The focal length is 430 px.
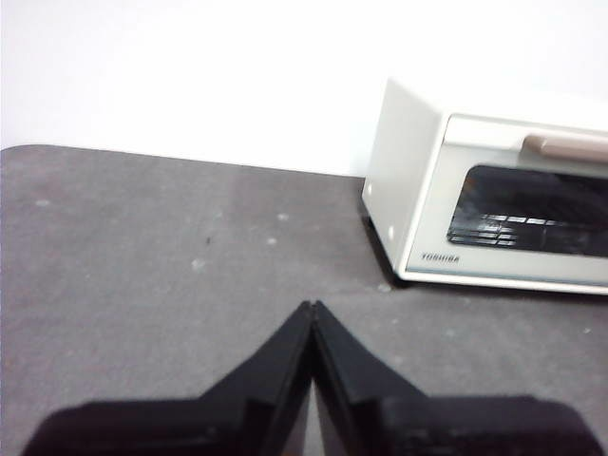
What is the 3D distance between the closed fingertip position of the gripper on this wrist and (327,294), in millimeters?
333

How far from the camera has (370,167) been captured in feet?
1.93

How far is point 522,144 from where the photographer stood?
15.33 inches

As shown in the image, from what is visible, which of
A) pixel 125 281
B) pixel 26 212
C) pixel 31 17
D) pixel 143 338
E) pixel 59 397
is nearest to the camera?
pixel 59 397

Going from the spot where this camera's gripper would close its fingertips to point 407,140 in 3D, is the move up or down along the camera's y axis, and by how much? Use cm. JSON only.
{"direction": "up", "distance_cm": 12.3}

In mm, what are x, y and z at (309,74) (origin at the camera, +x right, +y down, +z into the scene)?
(-3, -254, 713)

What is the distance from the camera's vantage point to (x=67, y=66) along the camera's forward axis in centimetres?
67.5

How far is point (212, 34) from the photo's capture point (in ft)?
2.21

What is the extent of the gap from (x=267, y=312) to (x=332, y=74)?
458 mm

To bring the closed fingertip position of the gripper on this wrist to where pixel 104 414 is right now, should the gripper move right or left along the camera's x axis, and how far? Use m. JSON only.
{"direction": "left", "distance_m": 0.027}

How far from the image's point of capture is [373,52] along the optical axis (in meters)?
0.71

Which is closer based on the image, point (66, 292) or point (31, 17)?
point (66, 292)

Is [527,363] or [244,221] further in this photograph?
[244,221]

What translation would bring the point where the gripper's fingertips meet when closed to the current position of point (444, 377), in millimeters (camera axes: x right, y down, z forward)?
(112, 97, 246)

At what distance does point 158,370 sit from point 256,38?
53.6cm

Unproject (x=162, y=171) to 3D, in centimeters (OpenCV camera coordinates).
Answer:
(-23.6, -9.1, 68.9)

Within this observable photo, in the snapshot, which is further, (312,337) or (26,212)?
(26,212)

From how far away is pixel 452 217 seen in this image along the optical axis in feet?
1.39

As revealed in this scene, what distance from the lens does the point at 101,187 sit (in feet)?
1.98

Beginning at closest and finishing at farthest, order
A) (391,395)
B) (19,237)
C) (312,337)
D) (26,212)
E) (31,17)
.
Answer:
(391,395), (312,337), (19,237), (26,212), (31,17)

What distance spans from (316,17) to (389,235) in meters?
0.40

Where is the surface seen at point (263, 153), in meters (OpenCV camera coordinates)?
(-0.085, -0.134, 0.769)

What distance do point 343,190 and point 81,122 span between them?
1.466 ft

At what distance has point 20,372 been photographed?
315 millimetres

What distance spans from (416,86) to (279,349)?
0.41 metres

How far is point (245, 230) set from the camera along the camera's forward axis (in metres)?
0.55

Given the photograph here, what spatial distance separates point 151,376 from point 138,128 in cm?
51.6
